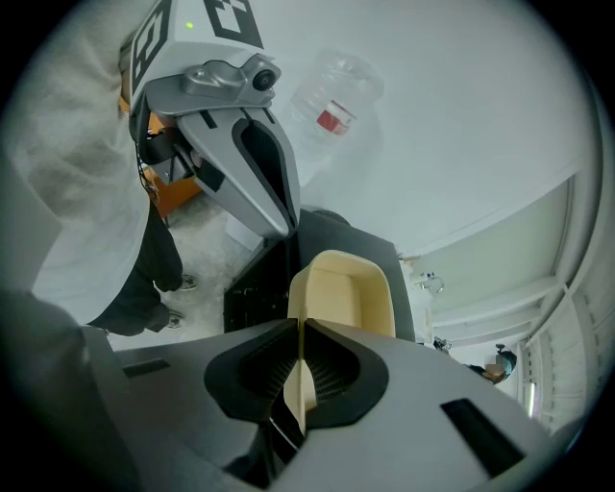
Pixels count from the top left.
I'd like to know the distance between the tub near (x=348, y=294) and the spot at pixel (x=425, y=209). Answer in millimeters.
Roughly 931 mm in a straight line.
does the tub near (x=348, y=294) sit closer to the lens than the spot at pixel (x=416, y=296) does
yep
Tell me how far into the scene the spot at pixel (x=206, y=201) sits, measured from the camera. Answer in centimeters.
The spot at pixel (x=206, y=201) sits about 112.8 cm away.
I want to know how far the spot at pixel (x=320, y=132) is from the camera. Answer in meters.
Looks like 0.470 m.
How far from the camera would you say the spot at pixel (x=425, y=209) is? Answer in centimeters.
Estimated at 73.3 cm.
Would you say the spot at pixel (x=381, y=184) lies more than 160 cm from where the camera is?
nope
